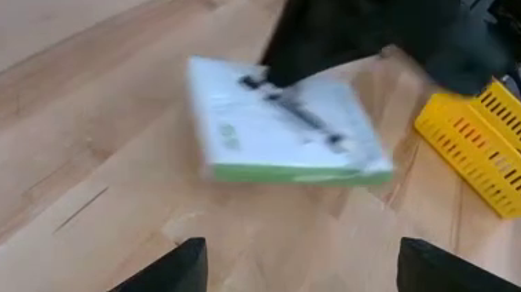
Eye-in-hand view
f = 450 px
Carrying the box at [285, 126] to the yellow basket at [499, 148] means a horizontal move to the right in the frame.
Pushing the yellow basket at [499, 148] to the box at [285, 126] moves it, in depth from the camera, closer
